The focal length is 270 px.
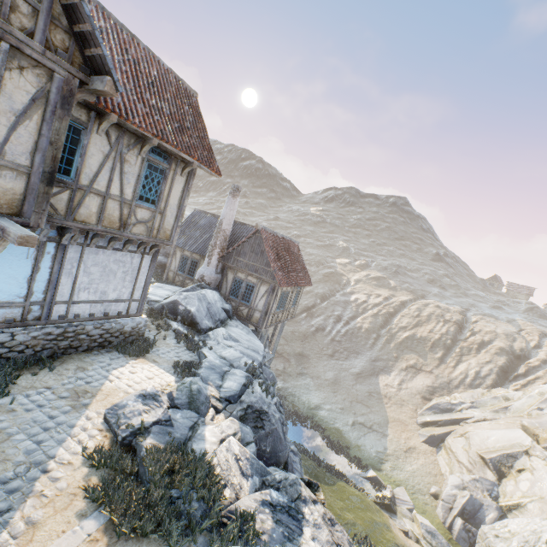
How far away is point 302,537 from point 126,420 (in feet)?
14.3

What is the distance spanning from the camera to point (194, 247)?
1953 centimetres

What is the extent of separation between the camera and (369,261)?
7031 centimetres

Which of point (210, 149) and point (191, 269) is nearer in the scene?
point (210, 149)

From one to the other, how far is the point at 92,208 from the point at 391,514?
79.7ft

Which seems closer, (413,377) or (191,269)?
(191,269)

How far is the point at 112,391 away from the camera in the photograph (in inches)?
295

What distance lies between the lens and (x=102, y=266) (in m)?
8.65

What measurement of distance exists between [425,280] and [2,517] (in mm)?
75866

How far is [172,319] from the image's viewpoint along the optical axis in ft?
43.3

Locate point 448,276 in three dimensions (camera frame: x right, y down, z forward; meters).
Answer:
(48.65, 0.83, 76.12)

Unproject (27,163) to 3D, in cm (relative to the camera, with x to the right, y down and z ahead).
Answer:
(-455, -203, 506)

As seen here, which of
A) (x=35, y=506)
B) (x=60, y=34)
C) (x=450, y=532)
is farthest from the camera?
(x=450, y=532)

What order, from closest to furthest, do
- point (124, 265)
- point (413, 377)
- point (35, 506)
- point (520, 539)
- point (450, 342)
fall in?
point (35, 506), point (124, 265), point (520, 539), point (413, 377), point (450, 342)

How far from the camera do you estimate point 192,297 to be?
553 inches

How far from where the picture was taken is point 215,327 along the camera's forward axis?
14.0 m

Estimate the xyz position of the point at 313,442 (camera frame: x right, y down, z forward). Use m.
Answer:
(3.40, 14.46, 23.42)

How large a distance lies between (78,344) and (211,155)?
787cm

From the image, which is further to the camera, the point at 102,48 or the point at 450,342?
the point at 450,342

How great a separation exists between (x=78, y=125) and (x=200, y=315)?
8.88 m

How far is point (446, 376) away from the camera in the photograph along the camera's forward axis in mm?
34594

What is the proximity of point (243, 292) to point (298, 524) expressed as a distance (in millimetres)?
13015

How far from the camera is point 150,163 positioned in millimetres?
8305
